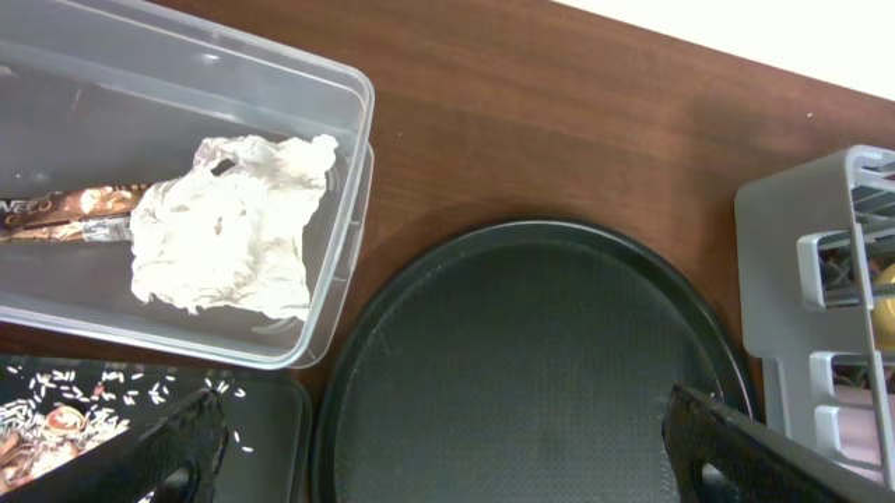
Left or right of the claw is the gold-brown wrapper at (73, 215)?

left

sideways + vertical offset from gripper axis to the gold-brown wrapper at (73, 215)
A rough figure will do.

left by 25 centimeters / down by 4 centimeters

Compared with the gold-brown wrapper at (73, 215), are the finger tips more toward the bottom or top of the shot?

bottom

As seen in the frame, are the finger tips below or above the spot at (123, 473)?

above

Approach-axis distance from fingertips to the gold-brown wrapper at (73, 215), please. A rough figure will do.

~20 centimeters

